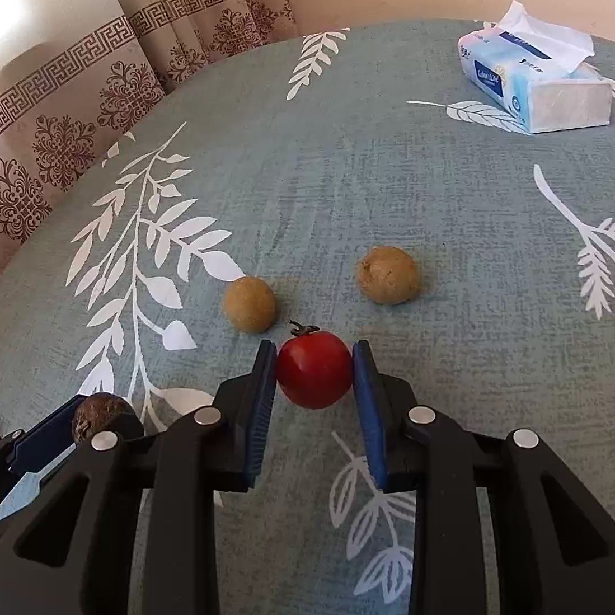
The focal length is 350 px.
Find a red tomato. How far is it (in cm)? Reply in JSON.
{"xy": [313, 362], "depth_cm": 11.4}
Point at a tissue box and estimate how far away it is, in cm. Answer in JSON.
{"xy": [546, 97], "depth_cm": 17.7}
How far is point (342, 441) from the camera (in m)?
0.125
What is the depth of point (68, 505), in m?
0.046
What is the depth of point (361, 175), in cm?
22.0
